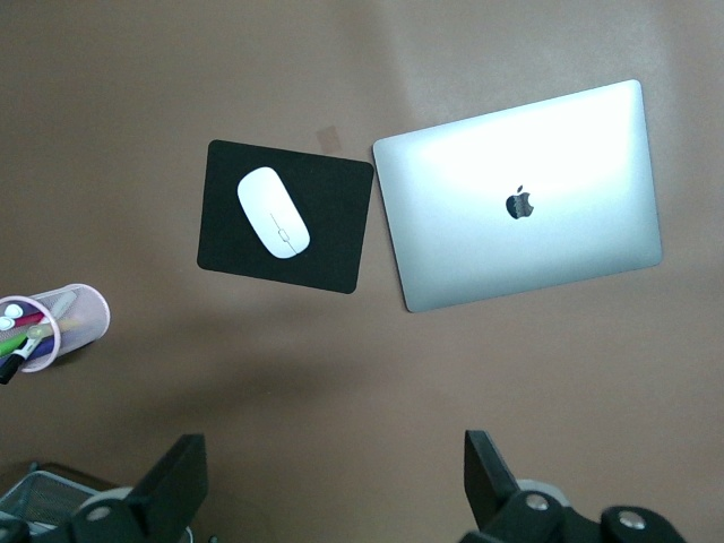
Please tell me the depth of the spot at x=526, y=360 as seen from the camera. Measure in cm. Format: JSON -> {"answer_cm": 54.3}
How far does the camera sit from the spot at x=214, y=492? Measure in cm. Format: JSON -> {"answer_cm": 61.1}
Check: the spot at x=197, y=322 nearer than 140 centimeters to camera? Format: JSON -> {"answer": true}
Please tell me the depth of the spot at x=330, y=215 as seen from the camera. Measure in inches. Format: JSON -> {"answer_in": 21.0}
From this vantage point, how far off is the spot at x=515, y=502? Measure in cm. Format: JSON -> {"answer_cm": 10.5}
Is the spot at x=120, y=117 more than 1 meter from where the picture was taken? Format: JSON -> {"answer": false}
